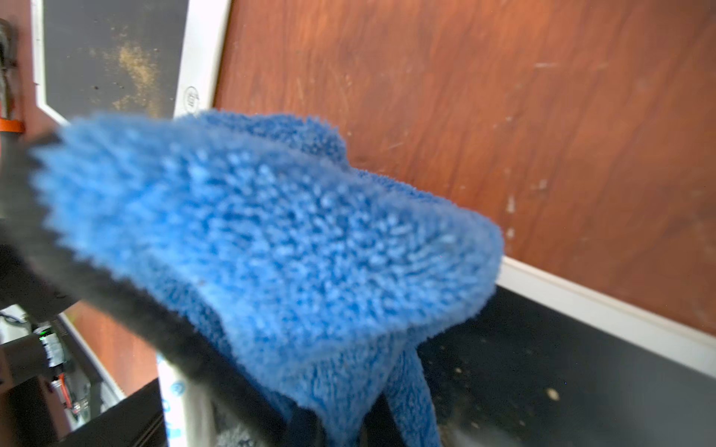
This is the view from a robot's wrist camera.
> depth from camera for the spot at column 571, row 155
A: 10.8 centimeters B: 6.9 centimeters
B
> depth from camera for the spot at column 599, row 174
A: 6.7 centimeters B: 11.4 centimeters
A
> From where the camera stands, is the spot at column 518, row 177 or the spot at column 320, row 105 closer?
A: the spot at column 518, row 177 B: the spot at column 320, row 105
A
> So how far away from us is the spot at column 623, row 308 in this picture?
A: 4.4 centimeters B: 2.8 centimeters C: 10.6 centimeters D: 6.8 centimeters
D
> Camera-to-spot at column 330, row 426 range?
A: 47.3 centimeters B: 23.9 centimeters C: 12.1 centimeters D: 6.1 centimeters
D
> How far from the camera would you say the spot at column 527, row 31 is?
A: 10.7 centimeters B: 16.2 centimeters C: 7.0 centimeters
C
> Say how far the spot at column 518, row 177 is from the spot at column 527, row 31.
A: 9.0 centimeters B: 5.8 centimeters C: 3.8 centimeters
C
